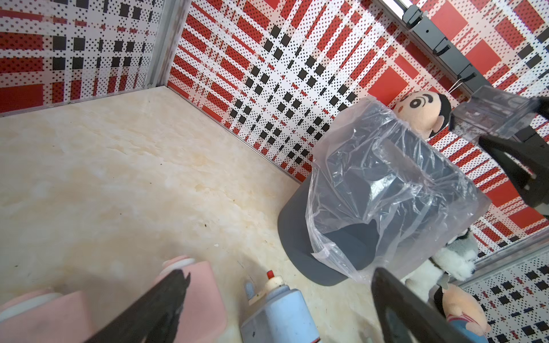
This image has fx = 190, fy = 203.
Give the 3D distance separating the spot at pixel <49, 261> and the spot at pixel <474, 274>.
about 110.8 cm

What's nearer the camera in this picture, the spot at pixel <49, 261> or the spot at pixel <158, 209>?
the spot at pixel <49, 261>

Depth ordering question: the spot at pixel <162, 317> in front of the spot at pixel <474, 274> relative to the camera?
yes

